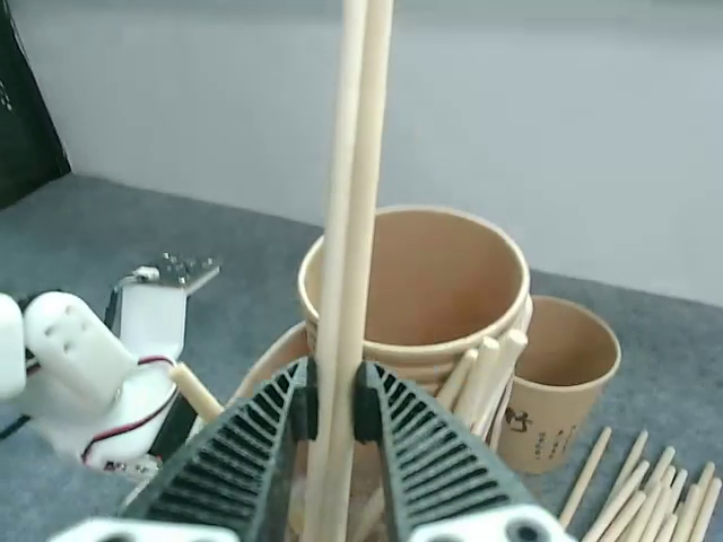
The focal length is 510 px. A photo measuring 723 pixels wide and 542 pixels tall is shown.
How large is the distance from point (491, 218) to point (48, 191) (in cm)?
55.7

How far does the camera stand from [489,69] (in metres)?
0.408

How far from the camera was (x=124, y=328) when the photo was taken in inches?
10.19

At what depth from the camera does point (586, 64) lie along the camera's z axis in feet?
1.242

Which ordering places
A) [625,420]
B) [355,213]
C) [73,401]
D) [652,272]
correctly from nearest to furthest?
[355,213] < [73,401] < [625,420] < [652,272]

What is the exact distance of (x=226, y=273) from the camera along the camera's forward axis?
1.606ft

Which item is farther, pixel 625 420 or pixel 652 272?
pixel 652 272

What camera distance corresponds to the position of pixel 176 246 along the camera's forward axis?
532 millimetres

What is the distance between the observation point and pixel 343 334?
119 millimetres

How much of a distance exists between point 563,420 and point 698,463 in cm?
10.1

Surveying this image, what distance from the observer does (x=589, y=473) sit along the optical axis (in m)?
0.301

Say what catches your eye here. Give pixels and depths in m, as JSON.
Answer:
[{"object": "single paper cup", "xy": [565, 374], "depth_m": 0.322}]

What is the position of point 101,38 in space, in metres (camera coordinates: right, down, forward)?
(-0.300, -0.255, 0.558)

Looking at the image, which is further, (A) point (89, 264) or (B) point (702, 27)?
(A) point (89, 264)

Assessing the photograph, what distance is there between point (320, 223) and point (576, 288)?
27.5cm

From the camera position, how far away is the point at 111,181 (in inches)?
26.27

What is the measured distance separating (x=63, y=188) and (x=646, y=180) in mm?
664

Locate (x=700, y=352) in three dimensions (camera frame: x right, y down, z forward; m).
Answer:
(0.243, 0.061, 0.382)
